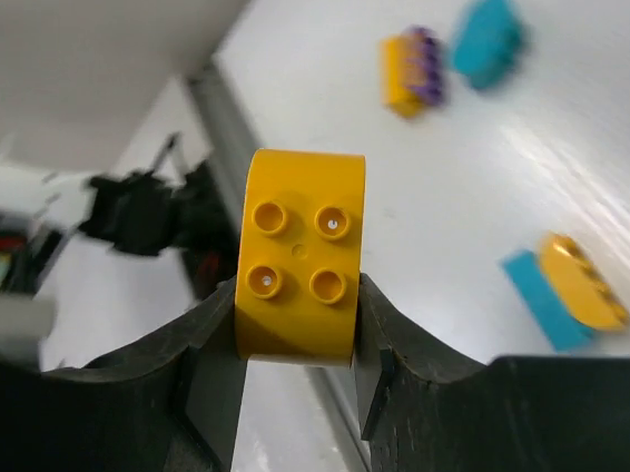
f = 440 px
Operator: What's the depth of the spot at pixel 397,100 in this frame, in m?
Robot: 0.360 m
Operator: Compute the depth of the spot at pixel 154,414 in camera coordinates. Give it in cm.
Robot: 6.1 cm
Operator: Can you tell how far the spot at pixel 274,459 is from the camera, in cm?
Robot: 42.0 cm
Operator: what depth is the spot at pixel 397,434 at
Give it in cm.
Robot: 5.8 cm
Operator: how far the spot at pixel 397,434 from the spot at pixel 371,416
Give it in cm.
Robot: 3.2 cm
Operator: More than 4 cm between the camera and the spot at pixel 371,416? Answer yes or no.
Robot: Yes
